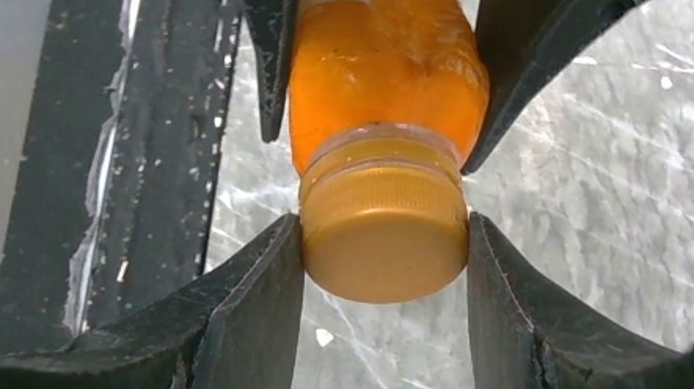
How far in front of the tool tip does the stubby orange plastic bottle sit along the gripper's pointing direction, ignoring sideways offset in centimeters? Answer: 2.9 cm
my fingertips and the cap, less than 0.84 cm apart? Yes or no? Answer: No
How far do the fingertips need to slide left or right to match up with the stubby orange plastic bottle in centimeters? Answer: 0.1 cm right
